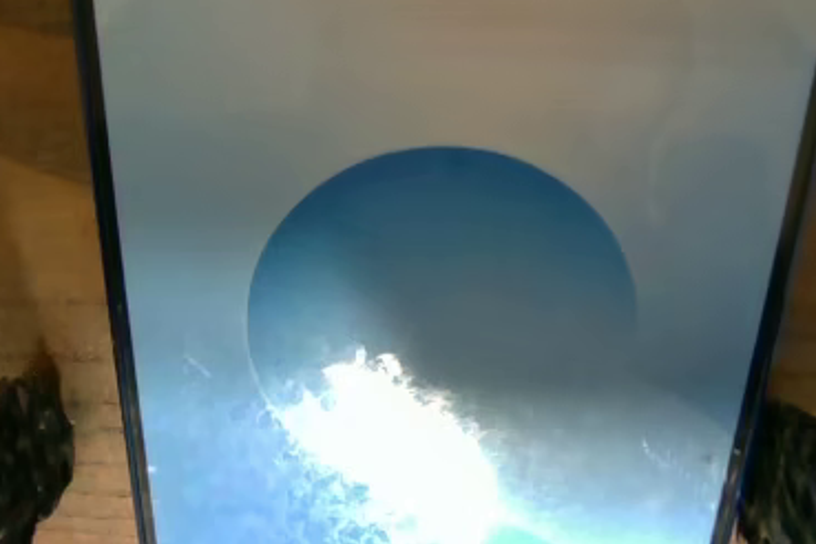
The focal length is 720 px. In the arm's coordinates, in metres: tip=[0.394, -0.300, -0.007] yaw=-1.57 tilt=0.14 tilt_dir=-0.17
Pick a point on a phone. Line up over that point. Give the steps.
Phone: at (463, 65)
Spot straight below the gripper: (389, 445)
Error right in the picture ≈ 0.006 m
Error up in the picture ≈ 0.052 m
Picture right, in the arm's axes = (cos(yaw), sin(yaw)) = (cos(-1.57), sin(-1.57)) = (0.001, -1.000)
Picture up, in the arm's axes = (-sin(yaw), cos(yaw)) = (1.000, 0.001)
Move = error right * picture right + error up * picture up = 0.006 * (0.001, -1.000) + 0.052 * (1.000, 0.001) = (0.052, -0.006) m
Target = tip + move = (0.394, -0.300) + (0.052, -0.006) = (0.446, -0.306) m
Distance to move = sqrt(0.052^2 + (-0.006)^2) = 0.052 m
Lined up before the move (within 0.02 m)? 0.052 >= 0.02, so no
